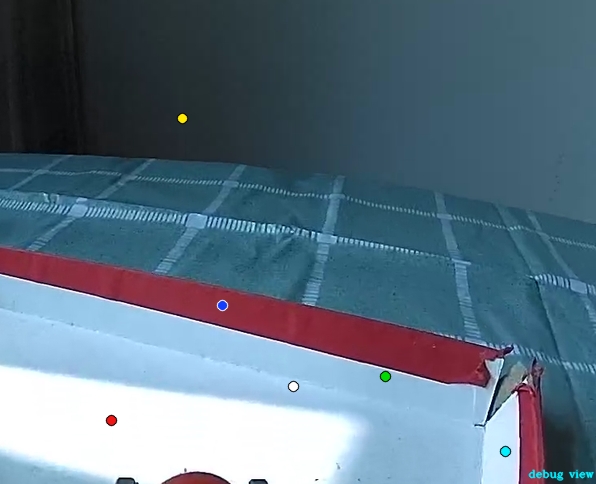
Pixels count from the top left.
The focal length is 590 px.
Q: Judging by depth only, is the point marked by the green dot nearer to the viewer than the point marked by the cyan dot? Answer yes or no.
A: no
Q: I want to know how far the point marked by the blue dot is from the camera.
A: about 10.3 in
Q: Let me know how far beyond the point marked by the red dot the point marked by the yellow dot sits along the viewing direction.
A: about 38.2 in
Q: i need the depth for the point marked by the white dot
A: about 10.0 in
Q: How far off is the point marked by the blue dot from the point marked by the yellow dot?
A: about 39.0 in
